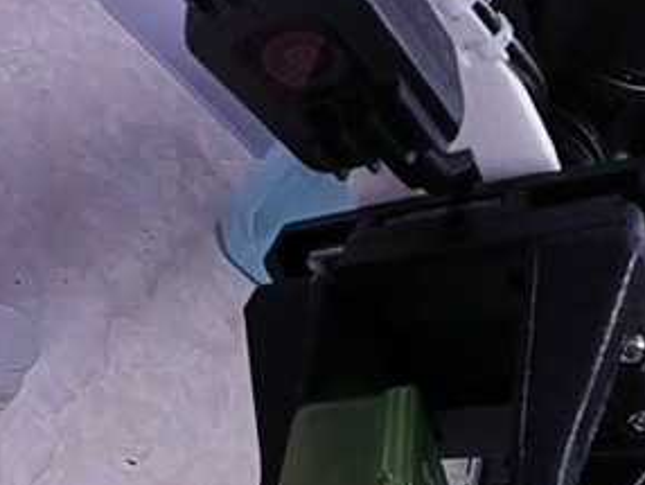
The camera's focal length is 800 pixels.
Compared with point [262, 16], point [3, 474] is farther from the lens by 171 millimeters.
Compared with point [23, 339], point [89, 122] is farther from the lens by 210 millimeters.
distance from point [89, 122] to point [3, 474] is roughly 253 millimeters
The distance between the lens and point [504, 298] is 166 millimeters.
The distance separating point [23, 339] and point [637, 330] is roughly 213 millimeters.
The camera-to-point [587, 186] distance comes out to 167 millimeters.
